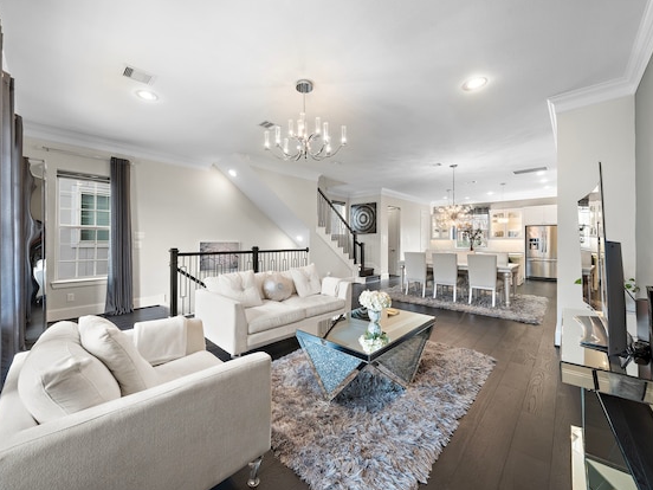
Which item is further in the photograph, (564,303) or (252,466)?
(564,303)

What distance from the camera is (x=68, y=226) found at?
4.13 meters

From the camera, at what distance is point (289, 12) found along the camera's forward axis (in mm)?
1892

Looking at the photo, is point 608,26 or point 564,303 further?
point 564,303

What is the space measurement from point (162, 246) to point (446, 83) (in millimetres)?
4971

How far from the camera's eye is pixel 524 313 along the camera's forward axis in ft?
15.0

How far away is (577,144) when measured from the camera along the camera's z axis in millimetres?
3110

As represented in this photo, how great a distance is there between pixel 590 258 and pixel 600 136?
1.80 m

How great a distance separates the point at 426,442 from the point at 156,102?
158 inches

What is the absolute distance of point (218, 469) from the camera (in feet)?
3.92

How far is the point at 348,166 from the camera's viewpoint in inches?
228

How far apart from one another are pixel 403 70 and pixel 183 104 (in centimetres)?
242

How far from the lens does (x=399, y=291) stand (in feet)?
20.7

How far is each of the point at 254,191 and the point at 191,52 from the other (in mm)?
3666

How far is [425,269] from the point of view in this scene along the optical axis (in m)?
5.78

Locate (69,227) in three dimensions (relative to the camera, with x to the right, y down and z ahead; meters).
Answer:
(-3.94, -0.26, 4.15)

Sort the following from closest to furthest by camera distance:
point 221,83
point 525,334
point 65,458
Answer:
point 65,458
point 221,83
point 525,334

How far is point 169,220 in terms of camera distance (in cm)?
509

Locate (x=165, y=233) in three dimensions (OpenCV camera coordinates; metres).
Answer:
(-2.95, -0.21, 5.03)

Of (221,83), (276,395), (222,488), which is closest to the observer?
(222,488)

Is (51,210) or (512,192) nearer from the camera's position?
(51,210)

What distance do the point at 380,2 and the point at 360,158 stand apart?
3412mm

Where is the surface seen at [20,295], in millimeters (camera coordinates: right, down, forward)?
(-2842, 466, 2510)
